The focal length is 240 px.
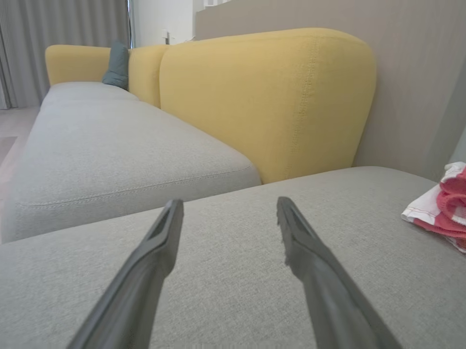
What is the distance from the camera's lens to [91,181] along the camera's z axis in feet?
1.464

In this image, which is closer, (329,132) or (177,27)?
(329,132)

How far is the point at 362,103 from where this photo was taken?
66.8 cm

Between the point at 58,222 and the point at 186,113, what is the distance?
817mm

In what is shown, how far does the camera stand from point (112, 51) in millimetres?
2069

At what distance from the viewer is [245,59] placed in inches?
28.14

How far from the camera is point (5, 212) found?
39.7 centimetres

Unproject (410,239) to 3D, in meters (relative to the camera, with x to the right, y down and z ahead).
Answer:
(0.224, 0.083, 0.294)

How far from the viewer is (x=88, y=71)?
222.8 cm

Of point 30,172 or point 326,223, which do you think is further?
point 30,172

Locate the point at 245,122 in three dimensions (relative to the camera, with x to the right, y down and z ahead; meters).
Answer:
(0.038, -0.158, 0.736)

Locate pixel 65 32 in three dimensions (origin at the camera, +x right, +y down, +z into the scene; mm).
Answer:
(-1990, -1691, 2758)

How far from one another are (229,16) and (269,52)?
83.7cm

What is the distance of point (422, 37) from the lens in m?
0.597

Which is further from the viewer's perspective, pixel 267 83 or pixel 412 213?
pixel 267 83

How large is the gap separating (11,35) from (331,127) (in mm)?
3570

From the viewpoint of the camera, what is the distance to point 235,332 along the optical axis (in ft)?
0.555

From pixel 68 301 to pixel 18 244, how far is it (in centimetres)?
13.7

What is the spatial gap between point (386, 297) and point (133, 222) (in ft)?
0.967

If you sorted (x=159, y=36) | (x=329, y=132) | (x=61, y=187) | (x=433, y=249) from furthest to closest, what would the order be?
(x=159, y=36) > (x=329, y=132) > (x=61, y=187) > (x=433, y=249)

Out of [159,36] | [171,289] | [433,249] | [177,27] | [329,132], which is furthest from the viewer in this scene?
[159,36]

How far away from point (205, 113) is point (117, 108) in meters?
0.417

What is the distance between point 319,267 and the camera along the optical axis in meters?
0.070
